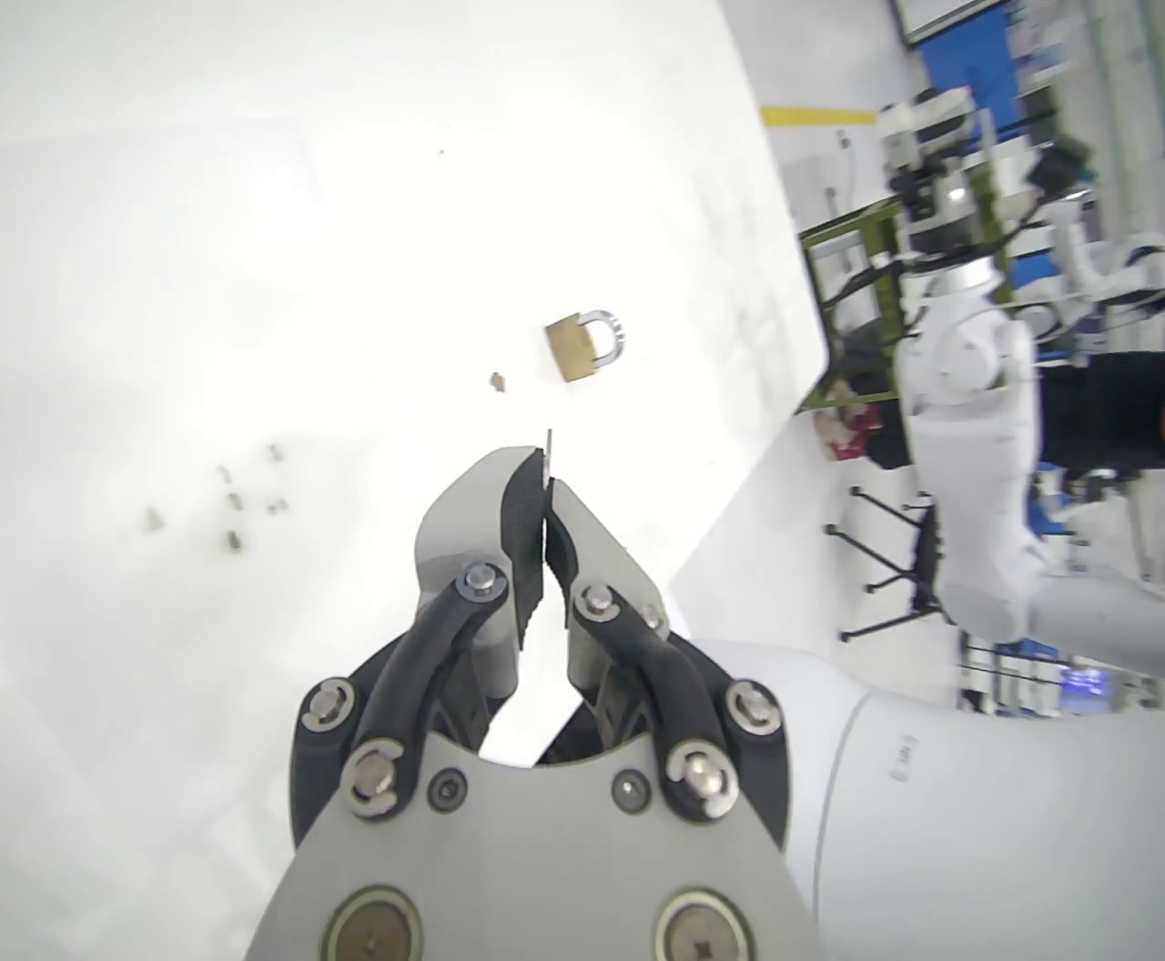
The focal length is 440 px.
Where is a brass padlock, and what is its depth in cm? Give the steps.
Pixel: (572, 348)
Edges: (576, 313), (598, 368)
Apparent size = √((598 - 576)² + (368 - 313)²) = 59 px
Real size ≈ 4.1 cm
Depth = focal length · real size / apparent size = 440 · 4.1 / 59 = 30.6 cm
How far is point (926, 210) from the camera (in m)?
0.365
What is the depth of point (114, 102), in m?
0.168
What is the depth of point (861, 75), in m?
2.865
